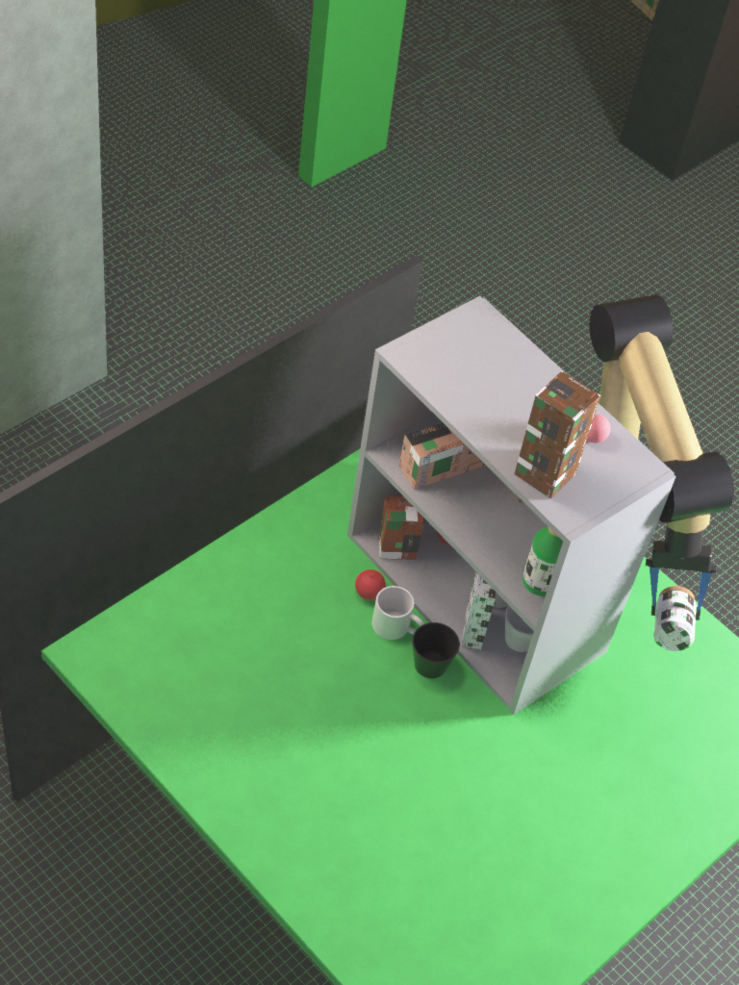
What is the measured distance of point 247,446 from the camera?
343.1 centimetres

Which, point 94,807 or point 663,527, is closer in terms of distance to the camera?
point 94,807

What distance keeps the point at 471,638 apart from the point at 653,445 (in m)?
0.527

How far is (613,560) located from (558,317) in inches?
84.47

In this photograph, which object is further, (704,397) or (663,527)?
(704,397)

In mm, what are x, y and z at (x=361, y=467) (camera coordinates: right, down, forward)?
(-15, -48, 3125)

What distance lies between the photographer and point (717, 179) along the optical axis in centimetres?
537.6

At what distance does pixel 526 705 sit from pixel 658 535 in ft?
4.725

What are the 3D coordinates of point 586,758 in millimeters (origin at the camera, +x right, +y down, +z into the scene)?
(400, 490, 3042)

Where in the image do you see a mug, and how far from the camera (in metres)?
(394, 613), 3.195 metres

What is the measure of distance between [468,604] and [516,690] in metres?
0.228

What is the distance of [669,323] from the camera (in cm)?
295.7

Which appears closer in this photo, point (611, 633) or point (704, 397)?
point (611, 633)

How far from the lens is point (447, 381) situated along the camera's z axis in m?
2.856

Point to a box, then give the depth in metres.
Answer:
(435, 456), 2.986 metres

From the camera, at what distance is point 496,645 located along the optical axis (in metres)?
3.161

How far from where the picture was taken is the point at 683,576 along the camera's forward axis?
434.6cm

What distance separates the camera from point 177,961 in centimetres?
355.5

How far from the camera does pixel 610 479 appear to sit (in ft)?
9.038
